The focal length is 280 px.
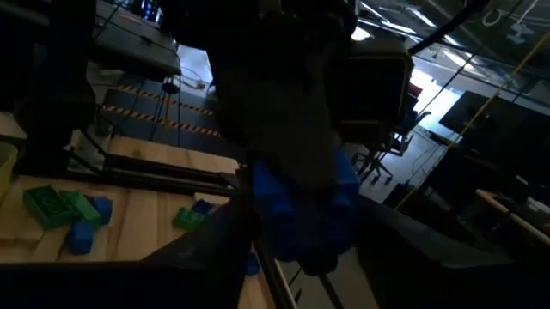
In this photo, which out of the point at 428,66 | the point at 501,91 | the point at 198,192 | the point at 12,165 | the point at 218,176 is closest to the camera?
the point at 12,165

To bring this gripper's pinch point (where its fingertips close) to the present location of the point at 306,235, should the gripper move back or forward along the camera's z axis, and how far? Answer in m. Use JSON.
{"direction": "back", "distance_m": 0.020}

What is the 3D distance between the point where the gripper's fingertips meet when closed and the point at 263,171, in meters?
0.028

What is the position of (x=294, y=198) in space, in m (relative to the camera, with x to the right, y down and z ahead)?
(0.005, 0.013, 0.084)

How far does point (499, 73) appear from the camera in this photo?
313.5cm

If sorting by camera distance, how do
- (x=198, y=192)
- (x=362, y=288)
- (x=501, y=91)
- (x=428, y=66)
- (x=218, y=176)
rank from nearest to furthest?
(x=198, y=192), (x=218, y=176), (x=362, y=288), (x=501, y=91), (x=428, y=66)

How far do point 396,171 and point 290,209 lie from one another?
3.766m

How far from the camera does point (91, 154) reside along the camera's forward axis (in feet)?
1.697

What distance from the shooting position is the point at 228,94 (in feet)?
0.354

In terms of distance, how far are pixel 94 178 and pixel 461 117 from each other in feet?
11.728

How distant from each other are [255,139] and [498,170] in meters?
3.224

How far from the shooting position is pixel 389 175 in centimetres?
359.8

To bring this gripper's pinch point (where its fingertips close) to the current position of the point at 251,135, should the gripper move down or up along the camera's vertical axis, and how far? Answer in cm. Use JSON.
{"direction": "up", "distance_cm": 2.6}

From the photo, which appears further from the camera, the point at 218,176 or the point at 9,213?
the point at 218,176

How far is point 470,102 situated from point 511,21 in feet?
3.253

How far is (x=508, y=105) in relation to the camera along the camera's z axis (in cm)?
271.2

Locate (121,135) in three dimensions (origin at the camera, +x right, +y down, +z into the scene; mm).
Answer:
(-365, -50, 650)

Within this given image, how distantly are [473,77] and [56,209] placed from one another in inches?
162.06

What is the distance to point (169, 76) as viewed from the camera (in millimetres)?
846

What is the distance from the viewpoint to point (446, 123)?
324.0 centimetres

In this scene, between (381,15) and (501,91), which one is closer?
(501,91)

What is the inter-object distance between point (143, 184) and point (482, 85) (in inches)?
151.21

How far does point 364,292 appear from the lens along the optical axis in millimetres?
1878

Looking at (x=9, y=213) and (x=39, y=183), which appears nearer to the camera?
(x=9, y=213)

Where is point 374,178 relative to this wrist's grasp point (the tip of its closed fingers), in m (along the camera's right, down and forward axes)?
(1.250, 0.276, 3.555)

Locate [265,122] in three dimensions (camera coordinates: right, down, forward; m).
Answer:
(-0.004, -0.012, 0.097)

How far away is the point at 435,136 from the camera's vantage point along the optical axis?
3296 mm
